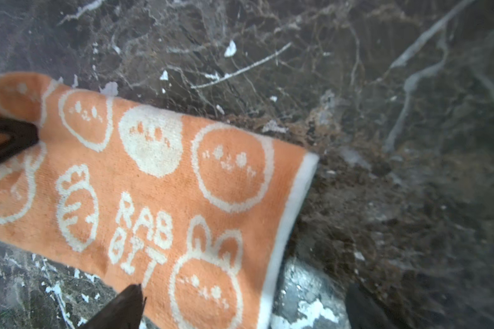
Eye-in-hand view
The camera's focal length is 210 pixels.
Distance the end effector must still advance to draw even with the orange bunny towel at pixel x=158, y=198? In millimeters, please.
It's 57 millimeters.
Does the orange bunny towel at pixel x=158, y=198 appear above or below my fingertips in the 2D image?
In the 2D image, the orange bunny towel at pixel x=158, y=198 is above the fingertips.
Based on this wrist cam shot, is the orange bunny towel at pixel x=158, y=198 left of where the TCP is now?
Yes
